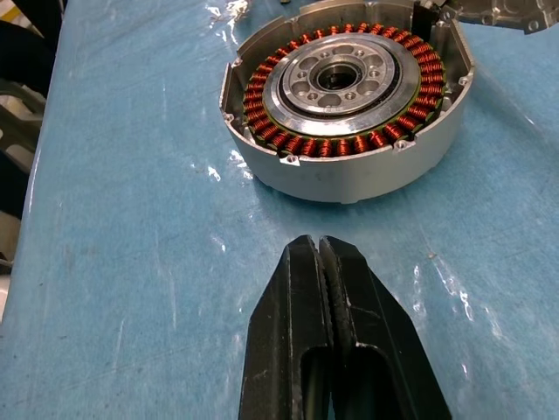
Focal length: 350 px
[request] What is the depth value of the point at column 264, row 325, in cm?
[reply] 6.5 cm
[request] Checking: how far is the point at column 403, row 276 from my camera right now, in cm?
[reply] 12.5 cm
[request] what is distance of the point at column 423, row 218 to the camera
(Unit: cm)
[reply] 13.4 cm
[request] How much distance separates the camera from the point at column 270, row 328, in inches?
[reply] 2.5 in
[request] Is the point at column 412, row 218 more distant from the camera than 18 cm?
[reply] no
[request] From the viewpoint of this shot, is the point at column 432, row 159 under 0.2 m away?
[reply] yes
